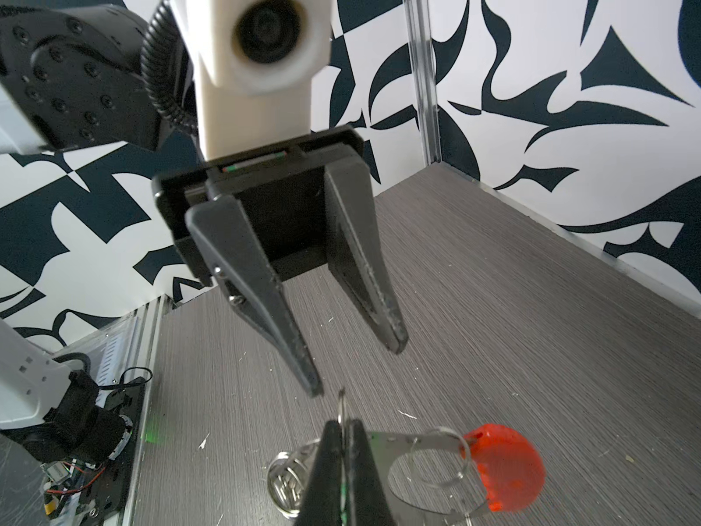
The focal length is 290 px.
Say which is nearer to the lens: the spot at pixel (125,371) or the spot at pixel (581,193).
spot at pixel (581,193)
Say which is nearer to the lens: the spot at pixel (659,132) or the spot at pixel (67,386).
spot at pixel (659,132)
Say which is nearer to the lens: the spot at pixel (494,79) or the spot at pixel (693,189).
spot at pixel (693,189)
Estimate the camera's range to the spot at pixel (511,390). Give it in cm.
33.7
